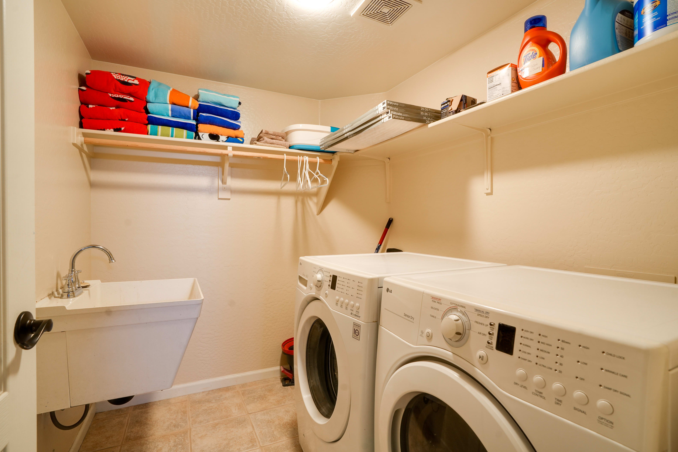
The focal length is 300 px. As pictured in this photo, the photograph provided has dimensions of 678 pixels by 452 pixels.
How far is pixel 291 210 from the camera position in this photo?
2391 mm

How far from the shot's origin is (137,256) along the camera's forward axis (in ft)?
6.44

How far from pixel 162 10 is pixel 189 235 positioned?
1.29 meters

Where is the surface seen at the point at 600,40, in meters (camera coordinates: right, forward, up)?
(0.80, 0.93, 0.57)

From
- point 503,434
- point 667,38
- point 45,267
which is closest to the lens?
point 503,434

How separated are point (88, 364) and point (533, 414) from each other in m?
1.53

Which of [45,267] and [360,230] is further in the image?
[360,230]

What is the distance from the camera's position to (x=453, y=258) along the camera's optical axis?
164 centimetres

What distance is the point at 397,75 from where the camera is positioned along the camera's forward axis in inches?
84.2

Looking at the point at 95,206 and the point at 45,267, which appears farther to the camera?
the point at 95,206

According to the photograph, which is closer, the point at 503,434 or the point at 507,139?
the point at 503,434

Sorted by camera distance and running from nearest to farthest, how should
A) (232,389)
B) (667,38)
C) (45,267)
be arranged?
(667,38) → (45,267) → (232,389)

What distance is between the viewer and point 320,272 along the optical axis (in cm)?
128

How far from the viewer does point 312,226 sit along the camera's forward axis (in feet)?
8.04

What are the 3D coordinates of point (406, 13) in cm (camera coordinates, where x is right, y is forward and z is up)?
(33, 148, 103)

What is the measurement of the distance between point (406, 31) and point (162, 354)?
1990 millimetres

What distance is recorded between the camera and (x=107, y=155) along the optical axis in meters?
1.89

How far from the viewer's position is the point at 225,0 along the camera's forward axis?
1.41m

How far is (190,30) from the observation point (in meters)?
1.64

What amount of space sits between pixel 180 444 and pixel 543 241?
2100 mm

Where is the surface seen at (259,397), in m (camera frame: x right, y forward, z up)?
(-0.54, 2.06, -1.17)

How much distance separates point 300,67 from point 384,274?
5.28 feet

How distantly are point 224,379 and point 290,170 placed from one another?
162 centimetres
